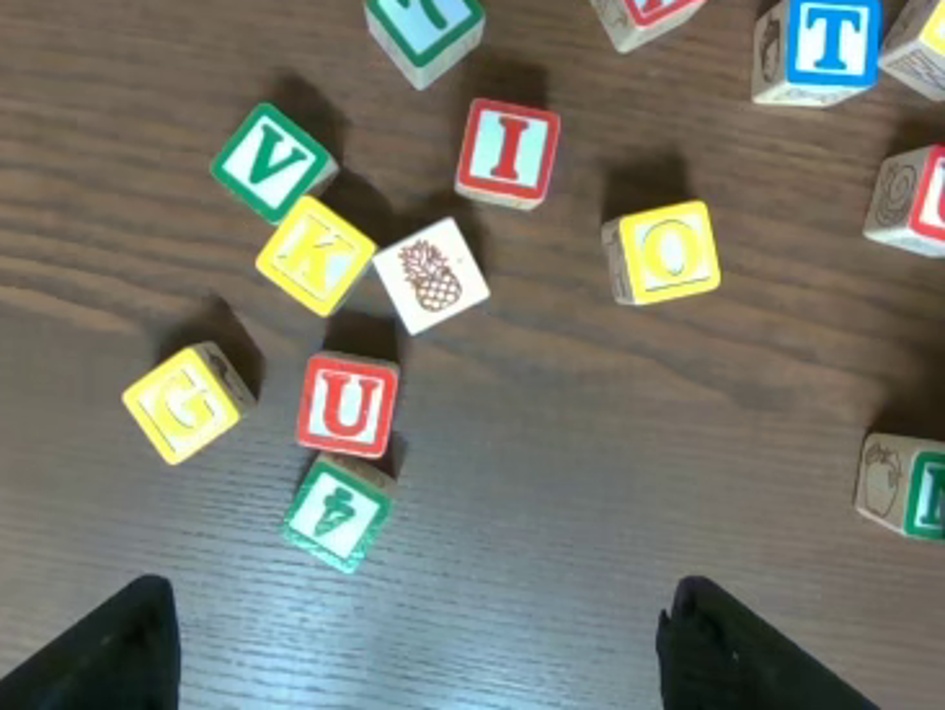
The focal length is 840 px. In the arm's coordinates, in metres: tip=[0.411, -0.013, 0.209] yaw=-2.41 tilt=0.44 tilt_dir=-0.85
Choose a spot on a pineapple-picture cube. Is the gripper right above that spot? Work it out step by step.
Pineapple-picture cube: pixel (435, 280)
Where the gripper would land: (409, 410)
Offset right in the image ~ 0.008 m
Offset up in the image ~ 0.046 m
Image right, in the arm's axes = (cos(yaw), sin(yaw)) = (cos(-2.41), sin(-2.41)) = (-0.744, -0.668)
Image up, in the arm's axes = (-sin(yaw), cos(yaw)) = (0.668, -0.744)
Move = offset right * image right + offset up * image up = 0.008 * (-0.744, -0.668) + 0.046 * (0.668, -0.744) = (0.025, -0.040) m
Goal = tip + move = (0.411, -0.013) + (0.025, -0.040) = (0.436, -0.053) m
Length of the move = sqrt(0.025**2 + (-0.040)**2) = 0.047 m
Lined up (within 0.02 m)? 0.047 >= 0.02, so no
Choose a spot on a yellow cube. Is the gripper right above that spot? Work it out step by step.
Yellow cube: pixel (318, 251)
Where the gripper would land: (409, 410)
Offset right in the image ~ -0.031 m
Offset up in the image ~ 0.056 m
Image right, in the arm's axes = (cos(yaw), sin(yaw)) = (cos(-2.41), sin(-2.41)) = (-0.744, -0.668)
Image up, in the arm's axes = (-sin(yaw), cos(yaw)) = (0.668, -0.744)
Move = offset right * image right + offset up * image up = -0.031 * (-0.744, -0.668) + 0.056 * (0.668, -0.744) = (0.060, -0.021) m
Goal = tip + move = (0.411, -0.013) + (0.060, -0.021) = (0.471, -0.034) m
Length of the move = sqrt(0.060**2 + (-0.021)**2) = 0.064 m
Lined up (within 0.02 m)? 0.064 >= 0.02, so no
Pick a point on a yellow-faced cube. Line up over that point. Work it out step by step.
Yellow-faced cube: pixel (657, 241)
Where the gripper would land: (409, 410)
Offset right in the image ~ 0.082 m
Offset up in the image ~ 0.060 m
Image right, in the arm's axes = (cos(yaw), sin(yaw)) = (cos(-2.41), sin(-2.41)) = (-0.744, -0.668)
Image up, in the arm's axes = (-sin(yaw), cos(yaw)) = (0.668, -0.744)
Move = offset right * image right + offset up * image up = 0.082 * (-0.744, -0.668) + 0.060 * (0.668, -0.744) = (-0.021, -0.099) m
Goal = tip + move = (0.411, -0.013) + (-0.021, -0.099) = (0.390, -0.112) m
Length of the move = sqrt((-0.021)**2 + (-0.099)**2) = 0.101 m
Lined up to begin with (within 0.02 m)? 0.101 >= 0.02, so no
